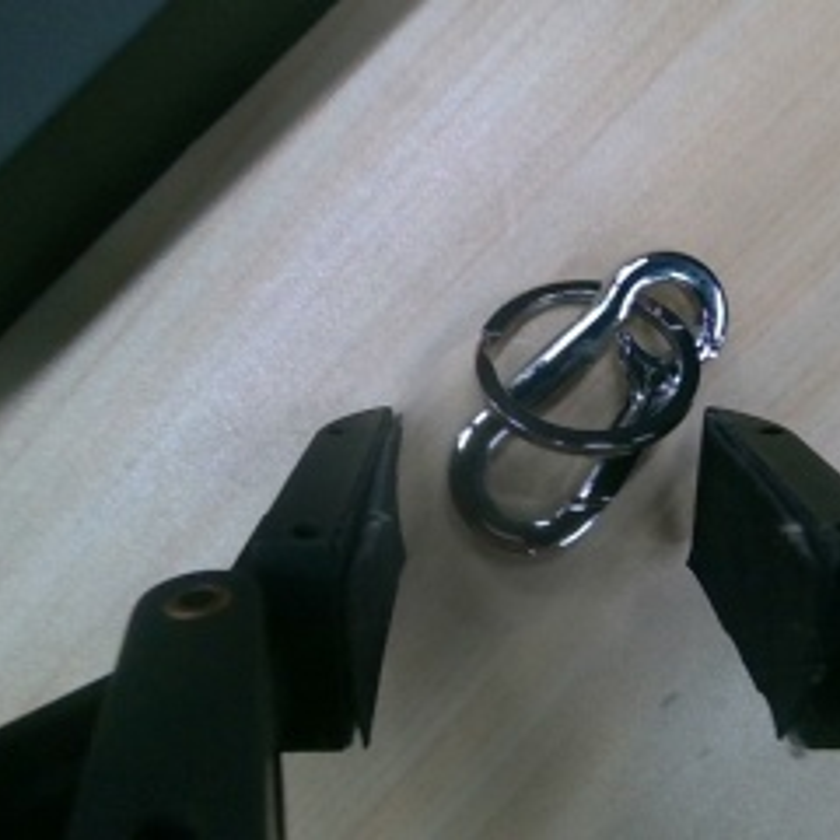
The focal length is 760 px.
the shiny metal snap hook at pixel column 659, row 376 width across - 0.03 meters
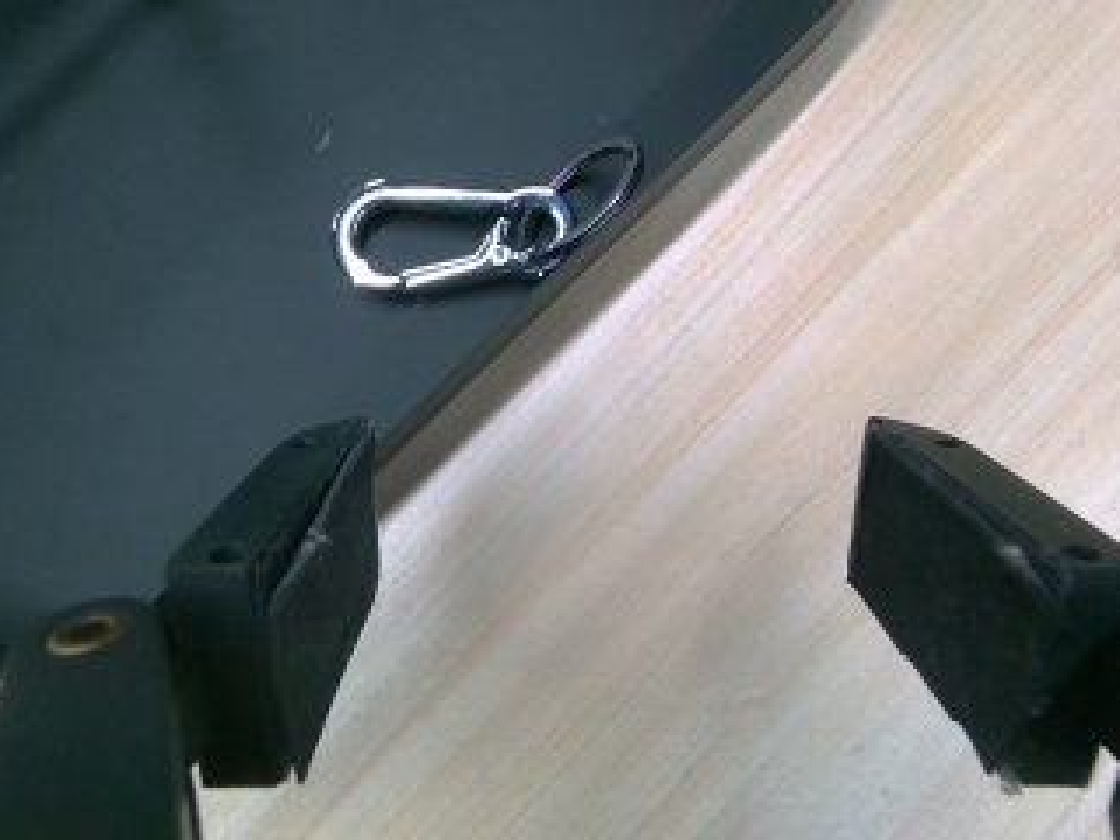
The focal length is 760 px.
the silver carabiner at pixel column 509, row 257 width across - 0.02 meters
